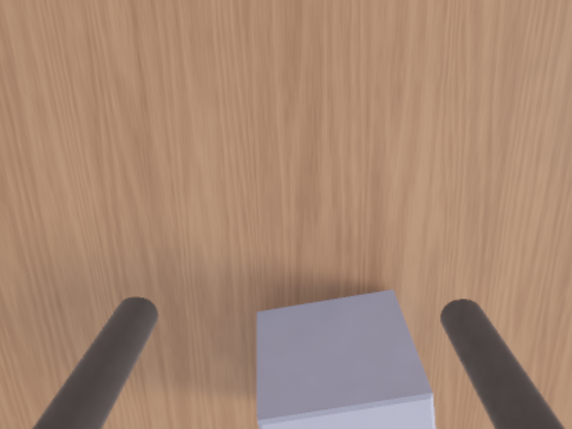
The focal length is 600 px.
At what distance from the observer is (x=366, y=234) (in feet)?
0.79

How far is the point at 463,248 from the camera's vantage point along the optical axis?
0.801ft

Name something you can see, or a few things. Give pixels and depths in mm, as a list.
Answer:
- block [345, 408]: 194 mm

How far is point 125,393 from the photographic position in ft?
0.88

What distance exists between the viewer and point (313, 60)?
0.21 m

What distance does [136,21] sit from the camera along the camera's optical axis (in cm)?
20.2

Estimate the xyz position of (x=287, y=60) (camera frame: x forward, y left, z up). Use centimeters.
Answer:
(20.9, 0.0, 5.4)

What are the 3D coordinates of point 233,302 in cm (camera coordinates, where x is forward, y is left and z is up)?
(25.0, 2.2, -3.7)

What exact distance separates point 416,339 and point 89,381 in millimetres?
178

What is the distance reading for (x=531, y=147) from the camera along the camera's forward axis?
0.23 metres

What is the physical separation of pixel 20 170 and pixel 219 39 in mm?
89

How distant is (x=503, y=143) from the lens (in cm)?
22.6

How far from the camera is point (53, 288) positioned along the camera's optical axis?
0.799 feet
